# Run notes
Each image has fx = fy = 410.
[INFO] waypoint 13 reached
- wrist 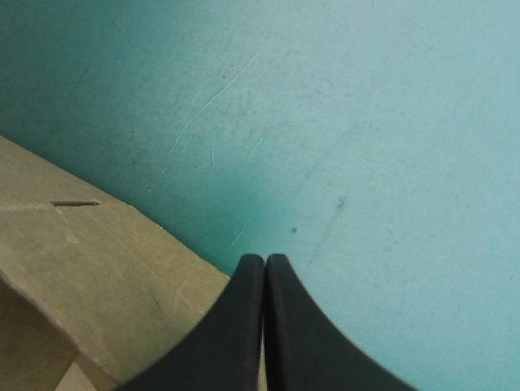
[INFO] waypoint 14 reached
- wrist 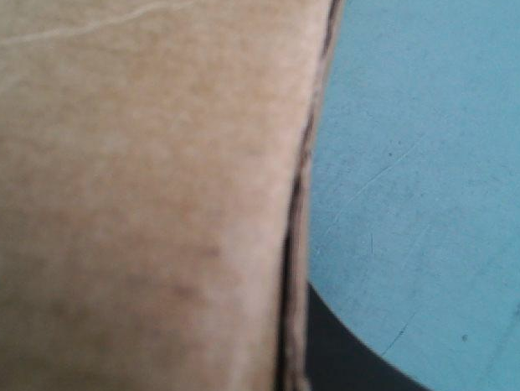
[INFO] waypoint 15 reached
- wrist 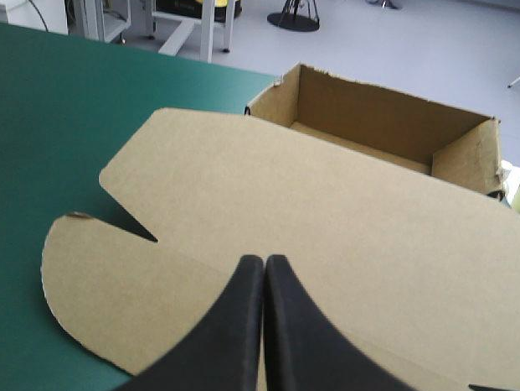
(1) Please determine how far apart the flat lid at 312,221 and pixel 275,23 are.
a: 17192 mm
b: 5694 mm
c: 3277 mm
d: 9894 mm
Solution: c
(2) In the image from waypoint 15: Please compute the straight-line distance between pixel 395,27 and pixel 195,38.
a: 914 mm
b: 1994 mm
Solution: b
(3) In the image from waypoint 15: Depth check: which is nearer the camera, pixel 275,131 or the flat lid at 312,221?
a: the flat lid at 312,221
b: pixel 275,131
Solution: a
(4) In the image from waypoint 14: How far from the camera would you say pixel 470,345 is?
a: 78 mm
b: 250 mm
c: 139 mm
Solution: b
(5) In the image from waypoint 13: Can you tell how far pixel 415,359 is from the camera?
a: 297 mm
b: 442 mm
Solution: a
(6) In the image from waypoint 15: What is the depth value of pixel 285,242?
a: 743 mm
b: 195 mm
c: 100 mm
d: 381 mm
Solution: d
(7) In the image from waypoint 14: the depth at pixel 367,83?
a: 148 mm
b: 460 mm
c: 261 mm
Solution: c
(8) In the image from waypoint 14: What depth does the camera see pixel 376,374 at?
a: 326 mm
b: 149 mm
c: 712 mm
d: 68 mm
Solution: d
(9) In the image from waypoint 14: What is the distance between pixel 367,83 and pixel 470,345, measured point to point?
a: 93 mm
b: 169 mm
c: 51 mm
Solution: b
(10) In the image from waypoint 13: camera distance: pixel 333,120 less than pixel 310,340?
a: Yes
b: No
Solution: b
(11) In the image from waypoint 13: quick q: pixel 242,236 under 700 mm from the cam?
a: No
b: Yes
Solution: b
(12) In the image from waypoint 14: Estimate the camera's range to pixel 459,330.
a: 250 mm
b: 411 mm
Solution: a
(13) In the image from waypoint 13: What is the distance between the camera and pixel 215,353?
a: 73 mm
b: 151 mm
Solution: a
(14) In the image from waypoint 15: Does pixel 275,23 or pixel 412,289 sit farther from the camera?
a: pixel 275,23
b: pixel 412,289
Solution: a
